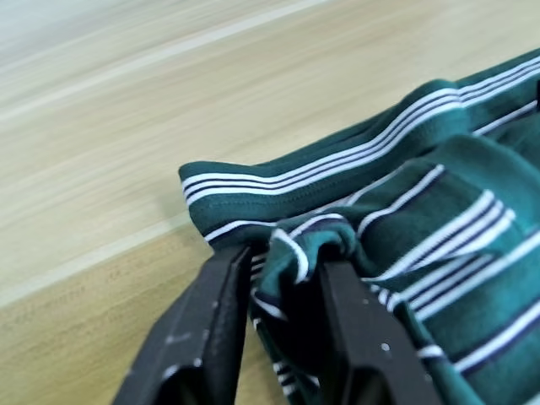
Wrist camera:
depth of the pinched fabric at pixel (295,252)
about 73 millimeters
How far off is the spot at (281,89) from whoever took this picture?
about 155 millimeters
what is distance of the spot at (132,252) to the camera
about 114 millimeters
For this image, is the spot at (140,249) less than 70 millimeters away from the camera? (Y/N)
N
Pick the nearer of the spot at (115,141) and the spot at (417,310).
the spot at (417,310)
Please estimate how far the pinched fabric at pixel (295,252) lies from the spot at (210,60).
about 167 millimeters
Tell me the distance from the camera to the spot at (210,60).
about 178 millimeters
